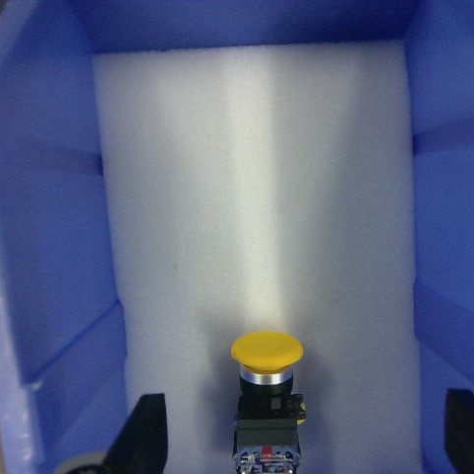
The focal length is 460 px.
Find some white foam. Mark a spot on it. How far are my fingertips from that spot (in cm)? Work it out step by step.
Where the fingertips would meet: pixel (303, 402), depth ~ 16.0 cm
White foam: pixel (258, 163), depth ~ 25.9 cm
Forward = object depth - fingertip depth = 25.9 - 16.0 = 9.9 cm
Right of the fingertips ~ -1.8 cm
Down from the fingertips ~ -9.9 cm
Straight-line distance = sqrt(forward**2 + right**2 + down**2) = sqrt(9.9**2 + (-1.8)**2 + (-9.9)**2) = 14.1 cm
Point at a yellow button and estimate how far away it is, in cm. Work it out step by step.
Position in the image: (269, 353)
Edges: (231, 352), (302, 352)
Apparent size = 302 - 231 = 71 px
Physical size ~ 3.8 cm
Depth = focal length * physical size / apparent size = 460 * 3.8 / 71 = 24.6 cm
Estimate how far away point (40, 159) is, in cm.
18.1
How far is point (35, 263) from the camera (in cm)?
17.1
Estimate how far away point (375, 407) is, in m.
0.28
